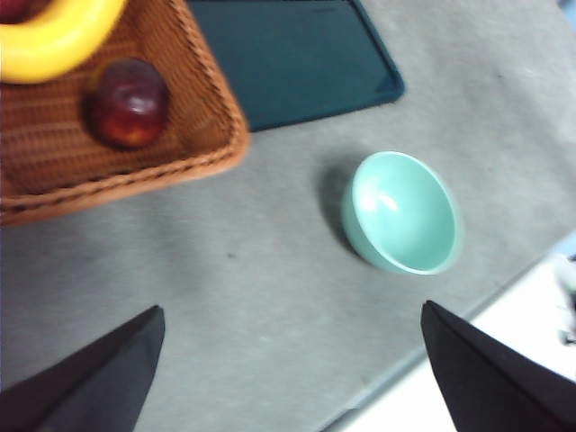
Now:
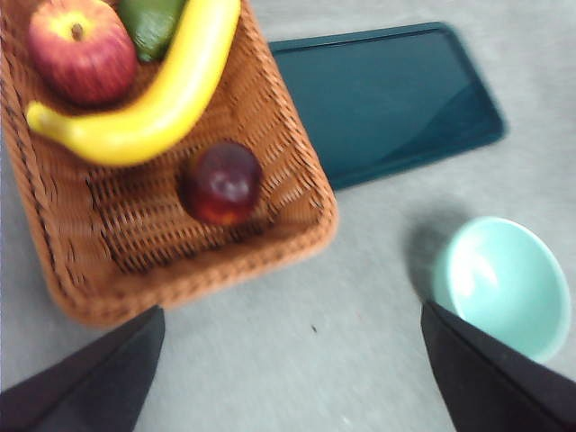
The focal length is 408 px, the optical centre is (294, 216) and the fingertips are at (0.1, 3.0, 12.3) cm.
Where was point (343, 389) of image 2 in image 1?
[261, 310]
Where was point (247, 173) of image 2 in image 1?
[154, 88]
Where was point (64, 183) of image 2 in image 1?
out of view
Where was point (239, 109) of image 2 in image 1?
[146, 43]
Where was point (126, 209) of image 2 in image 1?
[21, 131]
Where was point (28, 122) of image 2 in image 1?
out of view
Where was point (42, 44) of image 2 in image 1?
out of view
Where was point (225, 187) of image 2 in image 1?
[131, 100]
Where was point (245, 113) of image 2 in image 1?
[151, 46]
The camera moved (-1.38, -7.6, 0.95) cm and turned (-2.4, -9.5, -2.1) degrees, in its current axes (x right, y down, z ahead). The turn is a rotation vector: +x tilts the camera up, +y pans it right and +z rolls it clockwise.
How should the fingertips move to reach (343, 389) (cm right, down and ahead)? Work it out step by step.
Match in image 1: (261, 310)
Lens distortion: small
Without the rotation = (261, 310) rotated by (2.4, 9.5, 2.1) degrees = (326, 292)
Disparity in y = 292 - 389 = -97 px
Pixels from centre = 292 - 216 = 76 px
Depth = (focal length * move down - pixels from centre * move ahead) / disparity = (408 * (-7.6) - 76 * 0.95) / (-97) = (-3100.8 - 72.2) / (-97) = -3173 / (-97) = 32.7 cm
Right of the camera = (x - centre x) * depth / focal length = (343 - 294) * 32.7 / 408 = 3.9 cm
Down from the camera = (y - centre y) * depth / focal length = (389 - 216) * 32.7 / 408 = 13.9 cm
From the fingertips = (right, down, depth) - fingertips = (3.9, 13.9, 32.7) - (0.1, 3.0, 12.3) = (3.8, 10.9, 20.4) cm
Between the fingers? no
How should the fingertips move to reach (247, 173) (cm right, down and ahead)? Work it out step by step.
Match in image 1: (154, 88)
Lens distortion: small
Without the rotation = (154, 88) rotated by (2.4, 9.5, 2.1) degrees = (230, 71)
Disparity in y = 71 - 173 = -102 px
Pixels from centre = 71 - 216 = -145 px
Depth = (focal length * move down - pixels from centre * move ahead) / disparity = (408 * (-7.6) - (-145) * 0.95) / (-102) = (-3100.8 - (-137.75)) / (-102) = -2963.05 / (-102) = 29.0 cm
Right of the camera = (x - centre x) * depth / focal length = (247 - 294) * 29.0 / 408 = -3.3 cm
Down from the camera = (y - centre y) * depth / focal length = (173 - 216) * 29.0 / 408 = -3.1 cm
From the fingertips = (right, down, depth) - fingertips = (-3.3, -3.1, 29.0) - (0.1, 3.0, 12.3) = (-3.4, -6.1, 16.7) cm
Between the fingers? no
